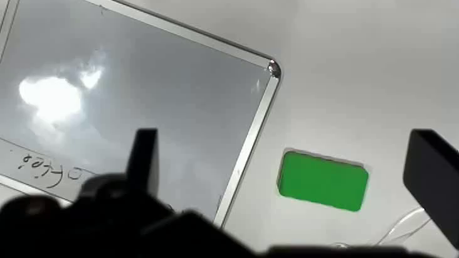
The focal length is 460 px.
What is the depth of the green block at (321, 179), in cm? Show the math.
Physical span ~ 10.7 cm
Endpoints: (280, 170), (366, 189)
Span in the image = sqrt((366 - 280)**2 + (189 - 170)**2) = 88 px
Depth = focal length * physical span / span in the image = 460 * 10.7 / 88 = 55.9 cm
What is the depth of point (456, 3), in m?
0.549
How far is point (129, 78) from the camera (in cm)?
59.0
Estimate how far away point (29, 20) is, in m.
0.592
